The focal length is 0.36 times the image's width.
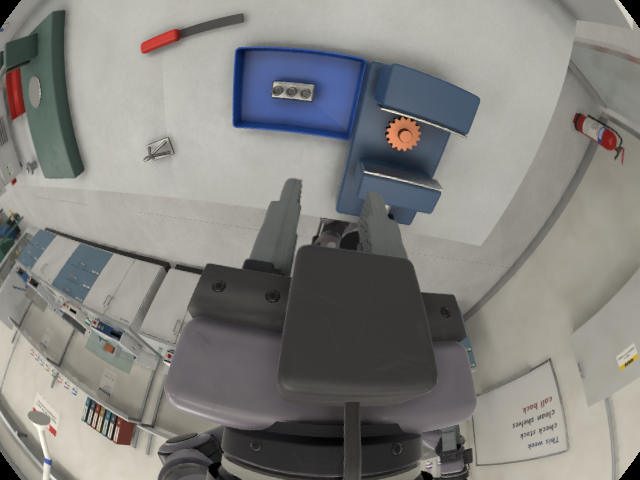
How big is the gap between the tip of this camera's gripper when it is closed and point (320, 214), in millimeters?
346

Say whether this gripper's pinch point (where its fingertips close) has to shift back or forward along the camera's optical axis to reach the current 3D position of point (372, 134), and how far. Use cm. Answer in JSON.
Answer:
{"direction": "forward", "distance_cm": 17.1}

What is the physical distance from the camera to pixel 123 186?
456mm

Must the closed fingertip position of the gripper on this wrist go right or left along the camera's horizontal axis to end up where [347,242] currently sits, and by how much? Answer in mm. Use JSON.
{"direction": "right", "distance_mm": 48}

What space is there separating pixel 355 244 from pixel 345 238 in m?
0.025

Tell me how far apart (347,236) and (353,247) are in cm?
3.3

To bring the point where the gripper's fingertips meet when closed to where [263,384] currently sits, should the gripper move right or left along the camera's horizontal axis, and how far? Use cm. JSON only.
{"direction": "left", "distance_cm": 2.2}

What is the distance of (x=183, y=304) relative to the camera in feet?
5.501

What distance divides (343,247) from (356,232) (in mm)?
61

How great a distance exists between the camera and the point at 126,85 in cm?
28.3

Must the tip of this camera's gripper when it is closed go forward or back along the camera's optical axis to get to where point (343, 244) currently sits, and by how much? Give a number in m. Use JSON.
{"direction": "forward", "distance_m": 0.306}

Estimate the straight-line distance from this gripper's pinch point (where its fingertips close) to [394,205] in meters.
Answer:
0.208

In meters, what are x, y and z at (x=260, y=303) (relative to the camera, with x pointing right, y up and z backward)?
(-0.018, -0.019, -0.066)

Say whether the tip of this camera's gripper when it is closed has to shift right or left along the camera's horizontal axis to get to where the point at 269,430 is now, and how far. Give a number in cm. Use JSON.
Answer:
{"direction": "left", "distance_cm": 2.0}

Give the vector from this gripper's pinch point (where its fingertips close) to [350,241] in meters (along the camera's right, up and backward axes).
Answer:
(0.055, -0.029, -0.316)

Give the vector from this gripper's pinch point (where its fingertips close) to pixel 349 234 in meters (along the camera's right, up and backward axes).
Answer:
(0.054, -0.014, -0.332)

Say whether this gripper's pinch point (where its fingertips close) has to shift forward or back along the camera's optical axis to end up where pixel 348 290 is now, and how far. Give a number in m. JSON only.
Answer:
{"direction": "back", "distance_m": 0.108}

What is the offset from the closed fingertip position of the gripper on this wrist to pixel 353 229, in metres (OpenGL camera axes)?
(0.185, 0.034, -1.164)

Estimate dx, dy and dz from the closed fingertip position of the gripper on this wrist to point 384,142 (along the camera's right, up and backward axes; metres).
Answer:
(0.094, 0.129, -0.179)

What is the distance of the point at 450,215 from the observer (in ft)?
1.568
